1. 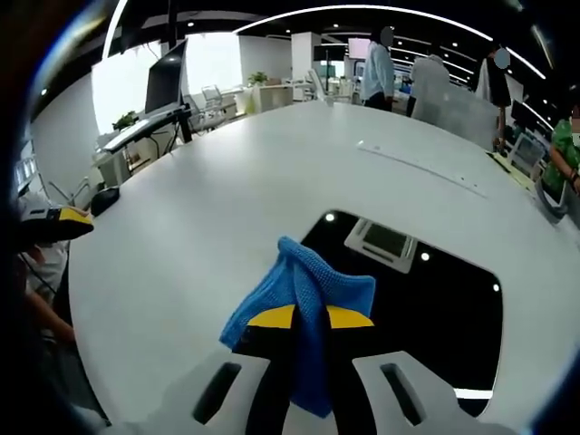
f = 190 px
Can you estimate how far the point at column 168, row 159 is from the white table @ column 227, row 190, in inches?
11.7
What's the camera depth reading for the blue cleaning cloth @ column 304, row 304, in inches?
4.4
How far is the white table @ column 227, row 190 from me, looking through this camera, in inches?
10.0
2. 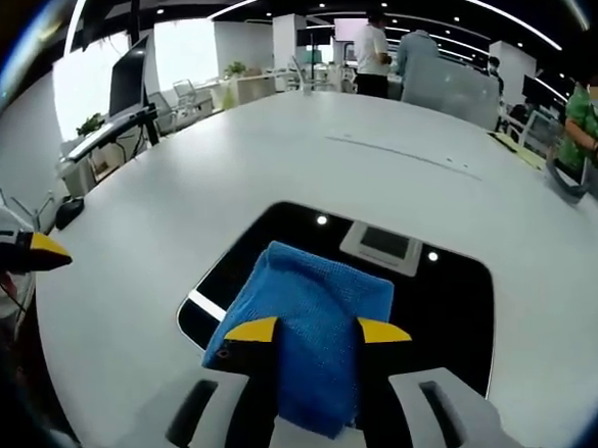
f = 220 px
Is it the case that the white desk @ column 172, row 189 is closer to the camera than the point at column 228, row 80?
Yes.
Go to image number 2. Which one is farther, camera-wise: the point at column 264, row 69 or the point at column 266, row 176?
point at column 264, row 69
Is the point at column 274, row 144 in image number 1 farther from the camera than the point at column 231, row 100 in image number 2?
No.
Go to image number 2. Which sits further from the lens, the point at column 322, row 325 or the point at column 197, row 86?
point at column 197, row 86
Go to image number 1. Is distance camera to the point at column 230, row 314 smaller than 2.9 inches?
No.
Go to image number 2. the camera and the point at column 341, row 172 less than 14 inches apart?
Yes.
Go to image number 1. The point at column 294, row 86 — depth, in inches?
113.2
